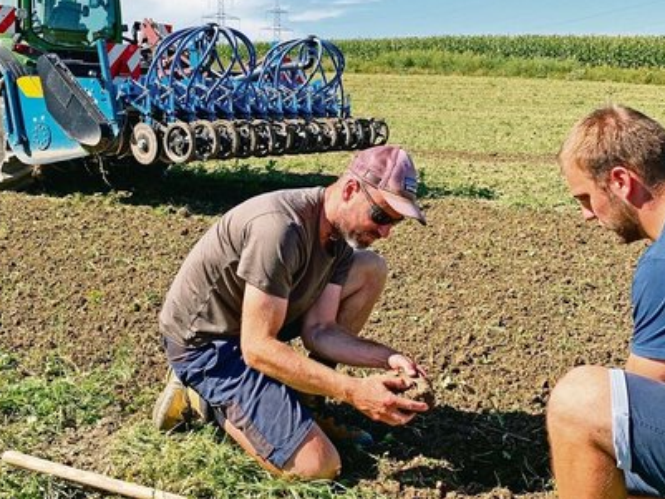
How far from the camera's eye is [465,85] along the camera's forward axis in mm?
29581

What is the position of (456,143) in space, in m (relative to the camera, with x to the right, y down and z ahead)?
(2.00, -1.71, 15.24)

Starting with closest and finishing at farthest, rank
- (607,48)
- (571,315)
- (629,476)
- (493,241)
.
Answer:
(629,476), (571,315), (493,241), (607,48)

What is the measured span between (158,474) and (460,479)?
1109 millimetres

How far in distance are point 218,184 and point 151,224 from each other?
2.20 metres

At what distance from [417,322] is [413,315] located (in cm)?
13

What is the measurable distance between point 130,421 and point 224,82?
4.81m

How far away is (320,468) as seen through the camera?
3291 mm

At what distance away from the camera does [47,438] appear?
362 centimetres

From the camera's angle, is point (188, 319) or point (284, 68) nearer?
point (188, 319)

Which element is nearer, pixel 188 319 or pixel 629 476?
pixel 629 476

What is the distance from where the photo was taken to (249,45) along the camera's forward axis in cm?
788

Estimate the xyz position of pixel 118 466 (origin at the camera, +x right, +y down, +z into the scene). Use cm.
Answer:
(-78, 79, 341)

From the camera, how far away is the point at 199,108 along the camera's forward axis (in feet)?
26.2

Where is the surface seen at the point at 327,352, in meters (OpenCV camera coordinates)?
(-0.02, 0.39, 3.56)

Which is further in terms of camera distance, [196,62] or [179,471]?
[196,62]

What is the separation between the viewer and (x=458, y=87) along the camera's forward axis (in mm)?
29008

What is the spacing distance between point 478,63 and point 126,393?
106 ft

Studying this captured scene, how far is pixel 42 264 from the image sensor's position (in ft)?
20.2

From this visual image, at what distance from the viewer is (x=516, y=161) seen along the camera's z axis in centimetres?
1308

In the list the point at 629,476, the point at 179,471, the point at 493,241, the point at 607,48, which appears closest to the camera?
the point at 629,476

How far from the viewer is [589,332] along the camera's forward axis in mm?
5058

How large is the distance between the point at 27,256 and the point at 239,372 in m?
3.42
